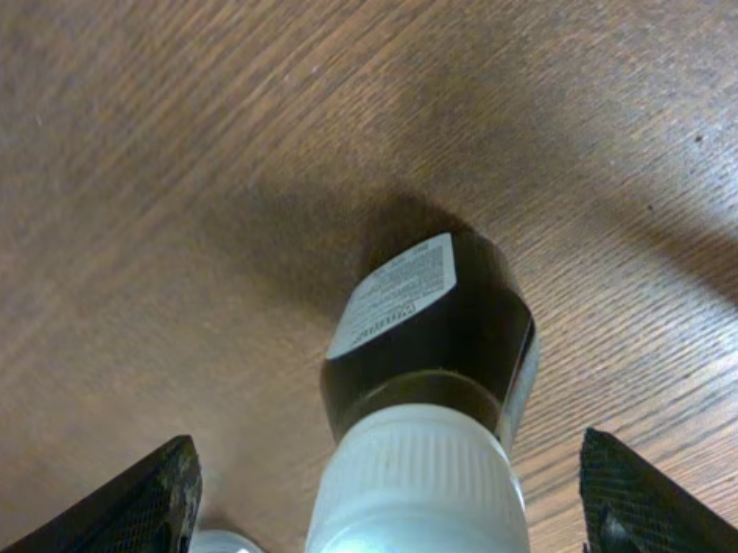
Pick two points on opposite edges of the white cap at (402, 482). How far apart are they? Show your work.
Actual size ≈ 2.8 cm
Opposite edges: (321, 482), (516, 482)
Apparent size = 516 − 321 = 195 px
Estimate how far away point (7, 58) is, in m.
0.16
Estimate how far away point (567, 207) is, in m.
0.15
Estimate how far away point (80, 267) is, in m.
0.18
